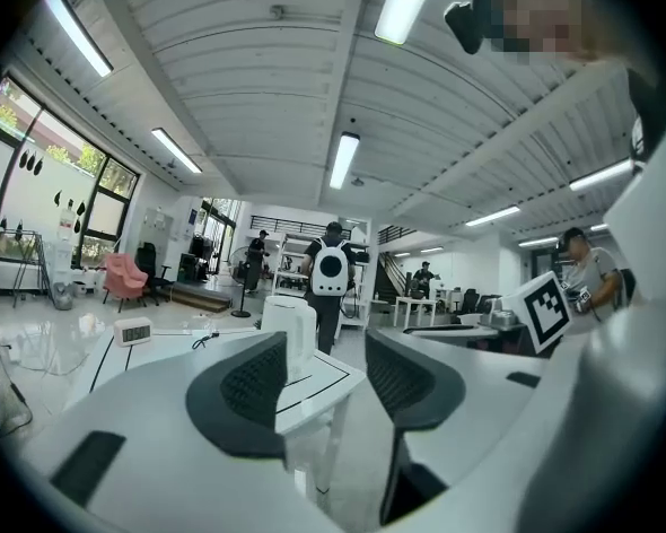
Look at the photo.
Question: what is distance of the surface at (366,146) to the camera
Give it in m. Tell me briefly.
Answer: Around 1.97 metres.

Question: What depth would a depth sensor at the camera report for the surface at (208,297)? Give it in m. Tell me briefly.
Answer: About 3.13 metres from the camera.

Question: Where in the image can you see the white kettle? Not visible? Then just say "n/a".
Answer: (290,328)

